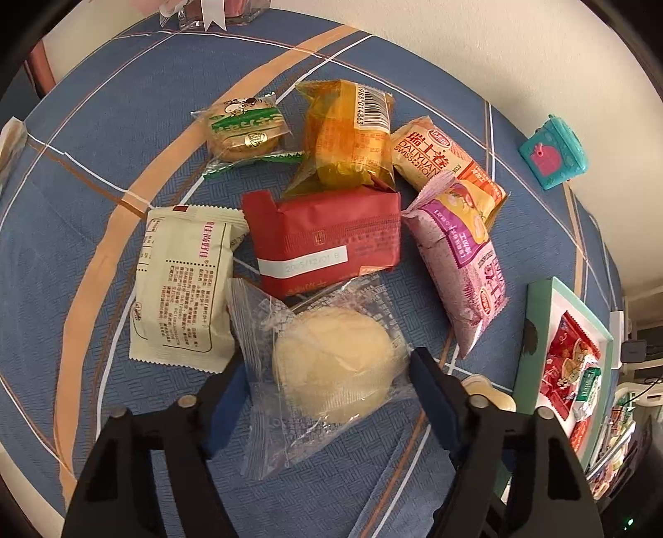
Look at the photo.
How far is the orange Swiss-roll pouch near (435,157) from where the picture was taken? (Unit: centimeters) 15.2 centimeters.
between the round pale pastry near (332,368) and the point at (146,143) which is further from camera The point at (146,143).
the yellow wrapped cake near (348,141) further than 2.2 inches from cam Yes.
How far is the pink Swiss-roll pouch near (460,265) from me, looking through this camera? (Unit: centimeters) 12.3 centimeters.
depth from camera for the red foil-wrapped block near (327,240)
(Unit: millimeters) 112 millimeters.
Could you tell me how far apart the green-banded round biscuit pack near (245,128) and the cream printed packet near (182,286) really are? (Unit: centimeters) 10.0 centimeters.
